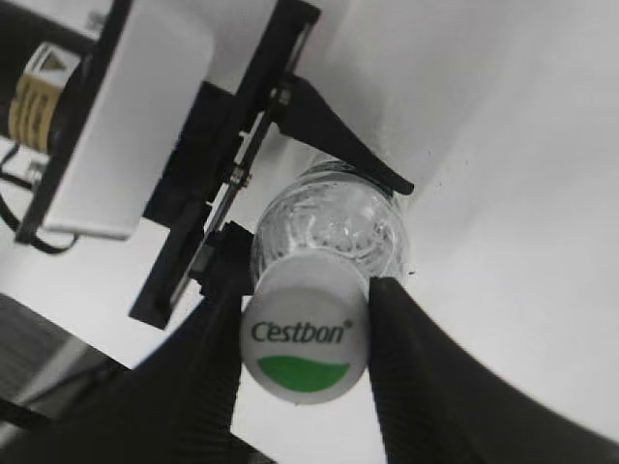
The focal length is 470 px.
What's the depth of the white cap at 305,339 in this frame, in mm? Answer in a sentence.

It's about 101 millimeters away.

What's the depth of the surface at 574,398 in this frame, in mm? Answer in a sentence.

It's about 281 millimeters away.

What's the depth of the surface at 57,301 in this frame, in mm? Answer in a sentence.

It's about 327 millimeters away.

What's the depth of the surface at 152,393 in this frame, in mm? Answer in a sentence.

It's about 72 millimeters away.

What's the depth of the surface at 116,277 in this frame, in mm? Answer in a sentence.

It's about 313 millimeters away.

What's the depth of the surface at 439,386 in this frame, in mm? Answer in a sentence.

It's about 73 millimeters away.

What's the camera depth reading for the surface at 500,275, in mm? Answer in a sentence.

The surface at 500,275 sits about 271 millimeters away.

